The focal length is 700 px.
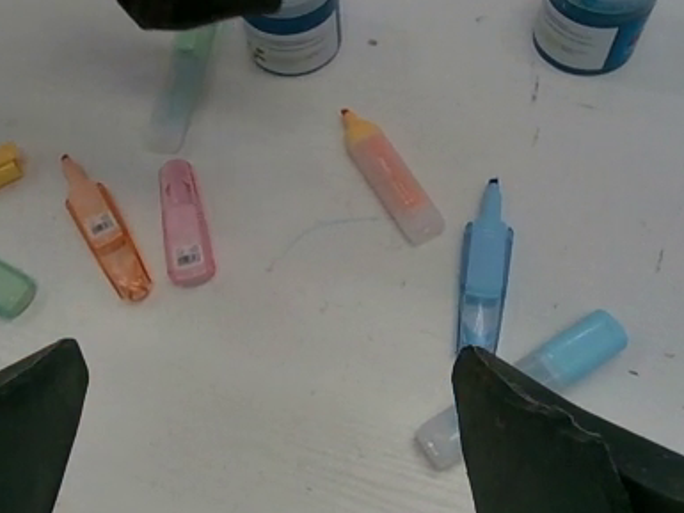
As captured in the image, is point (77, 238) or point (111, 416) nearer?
point (111, 416)

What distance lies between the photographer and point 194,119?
0.45m

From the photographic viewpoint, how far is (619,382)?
1.187 feet

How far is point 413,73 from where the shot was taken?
1.516 feet

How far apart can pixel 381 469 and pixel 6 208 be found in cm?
28.2

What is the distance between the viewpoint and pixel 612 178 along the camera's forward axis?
41.9 cm

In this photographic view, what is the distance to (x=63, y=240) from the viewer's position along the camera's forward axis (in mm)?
417

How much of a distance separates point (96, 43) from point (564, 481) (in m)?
0.48

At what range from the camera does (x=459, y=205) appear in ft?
1.36

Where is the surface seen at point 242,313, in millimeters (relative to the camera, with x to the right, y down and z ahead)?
(-56, 32, 389)

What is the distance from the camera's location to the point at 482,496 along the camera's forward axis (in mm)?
129

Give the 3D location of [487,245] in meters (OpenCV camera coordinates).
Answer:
(0.079, -0.006, 0.388)

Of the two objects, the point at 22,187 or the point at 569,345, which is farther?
the point at 22,187

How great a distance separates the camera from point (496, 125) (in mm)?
440

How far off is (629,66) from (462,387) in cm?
37.8

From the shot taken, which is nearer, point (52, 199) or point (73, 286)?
point (73, 286)

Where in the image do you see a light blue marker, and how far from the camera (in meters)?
(581, 350), 0.355 meters

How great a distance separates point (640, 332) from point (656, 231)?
63 mm
